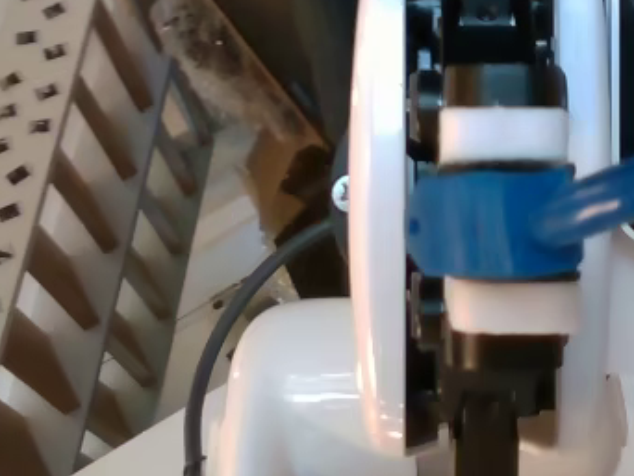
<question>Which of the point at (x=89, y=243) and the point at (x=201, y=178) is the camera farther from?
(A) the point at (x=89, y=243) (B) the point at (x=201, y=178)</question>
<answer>(B) the point at (x=201, y=178)</answer>
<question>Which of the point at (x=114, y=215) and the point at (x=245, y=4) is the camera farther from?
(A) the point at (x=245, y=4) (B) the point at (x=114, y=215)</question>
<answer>(B) the point at (x=114, y=215)</answer>
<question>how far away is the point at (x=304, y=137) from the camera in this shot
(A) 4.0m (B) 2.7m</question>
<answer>(A) 4.0m</answer>
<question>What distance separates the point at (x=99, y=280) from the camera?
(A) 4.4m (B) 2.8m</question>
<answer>(A) 4.4m</answer>
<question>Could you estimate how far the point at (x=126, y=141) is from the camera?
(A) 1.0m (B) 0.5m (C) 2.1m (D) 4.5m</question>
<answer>(D) 4.5m</answer>
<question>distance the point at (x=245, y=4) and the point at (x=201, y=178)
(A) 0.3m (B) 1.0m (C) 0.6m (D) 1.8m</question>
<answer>(D) 1.8m</answer>
